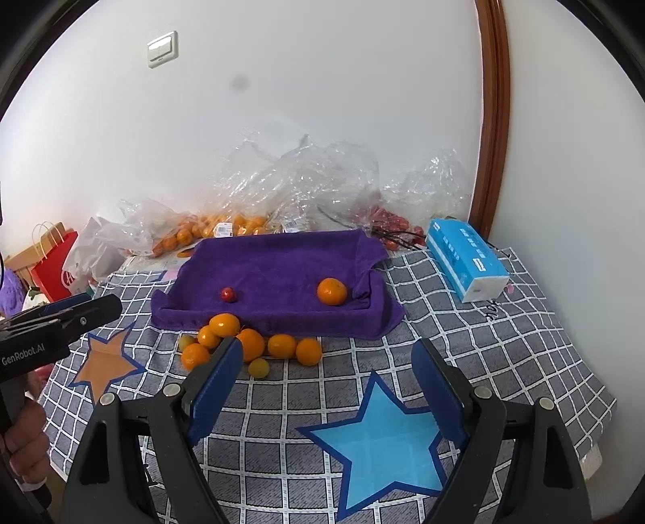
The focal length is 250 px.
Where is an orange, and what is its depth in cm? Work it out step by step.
Pixel: (332, 292)
Edges: (317, 288), (347, 295)
Size in the image = sqrt((347 - 317)^2 + (295 - 288)^2) = 31 px
Actual size: about 4.3 cm
Depth = focal length * actual size / size in the image = 250 * 4.3 / 31 = 34.7 cm
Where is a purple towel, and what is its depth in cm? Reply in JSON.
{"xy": [274, 273], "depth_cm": 42.4}
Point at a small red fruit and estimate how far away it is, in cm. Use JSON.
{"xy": [227, 293], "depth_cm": 36.3}
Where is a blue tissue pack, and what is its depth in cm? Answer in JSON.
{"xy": [471, 266], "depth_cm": 32.4}
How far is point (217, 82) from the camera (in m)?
0.39
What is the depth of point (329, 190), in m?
0.43
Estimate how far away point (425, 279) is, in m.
0.39
